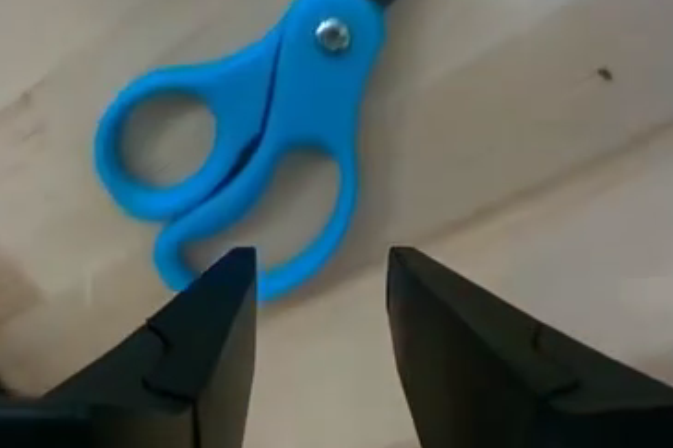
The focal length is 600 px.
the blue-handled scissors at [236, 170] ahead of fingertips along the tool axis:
2.0 cm
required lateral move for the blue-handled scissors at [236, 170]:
Left
